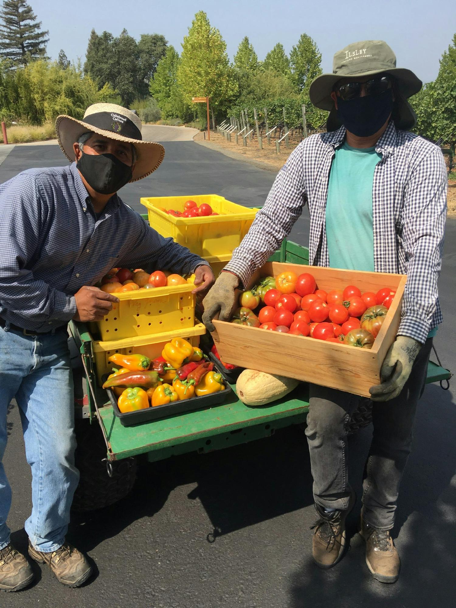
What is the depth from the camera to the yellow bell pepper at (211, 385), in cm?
284.8
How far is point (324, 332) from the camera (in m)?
2.74
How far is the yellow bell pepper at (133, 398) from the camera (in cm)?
265.6
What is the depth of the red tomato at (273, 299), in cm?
308.0
